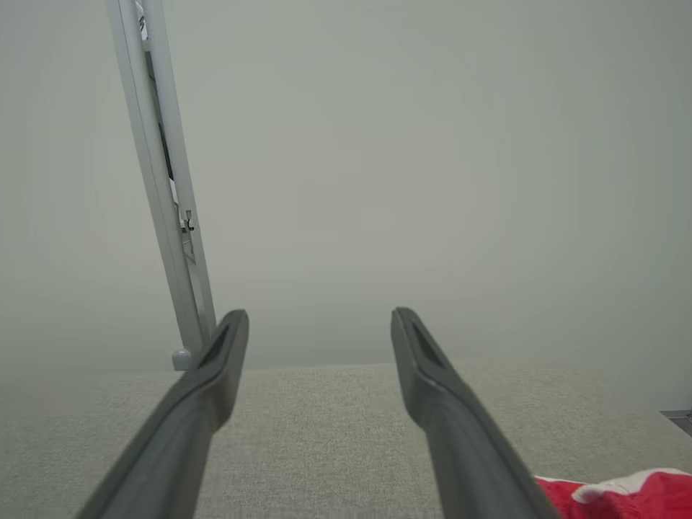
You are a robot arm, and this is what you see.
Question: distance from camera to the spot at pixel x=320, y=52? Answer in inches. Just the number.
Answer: 20.8

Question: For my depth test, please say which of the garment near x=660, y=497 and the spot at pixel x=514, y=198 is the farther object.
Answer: spot at pixel x=514, y=198

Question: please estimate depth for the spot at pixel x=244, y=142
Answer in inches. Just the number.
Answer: 22.1

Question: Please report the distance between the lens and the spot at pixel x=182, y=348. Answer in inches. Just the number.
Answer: 25.9

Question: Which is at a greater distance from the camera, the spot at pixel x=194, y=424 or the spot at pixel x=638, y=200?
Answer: spot at pixel x=638, y=200

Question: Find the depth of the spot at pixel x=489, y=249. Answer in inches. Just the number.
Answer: 24.4

